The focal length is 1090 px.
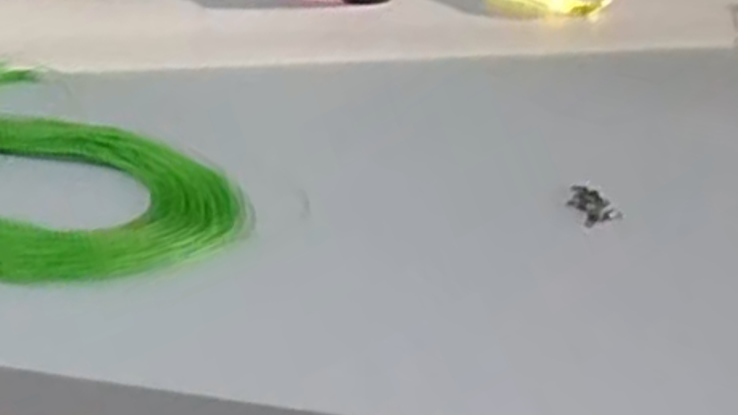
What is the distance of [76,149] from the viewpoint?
1.527 feet

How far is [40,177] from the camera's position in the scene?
1.492 ft

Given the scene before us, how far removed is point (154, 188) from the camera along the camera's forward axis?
1.492 feet

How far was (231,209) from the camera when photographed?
1.474 ft

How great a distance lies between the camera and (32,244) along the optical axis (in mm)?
400

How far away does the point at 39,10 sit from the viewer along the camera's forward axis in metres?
0.63
